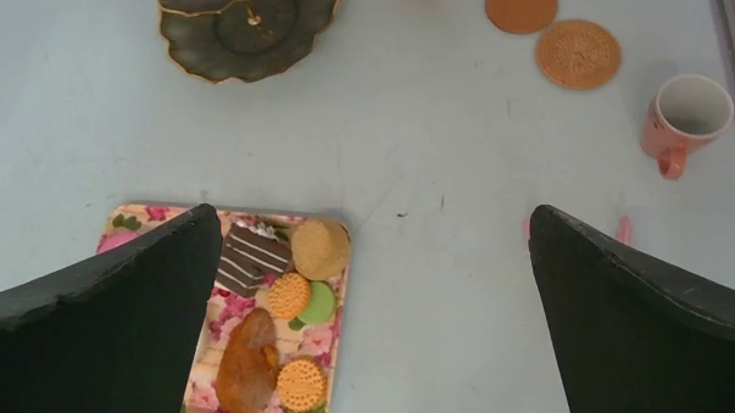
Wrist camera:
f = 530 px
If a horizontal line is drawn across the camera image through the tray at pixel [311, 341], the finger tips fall above it.
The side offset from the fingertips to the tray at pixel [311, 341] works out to 0.064 m to the left.
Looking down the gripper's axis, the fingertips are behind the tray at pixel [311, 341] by 0.111 m.
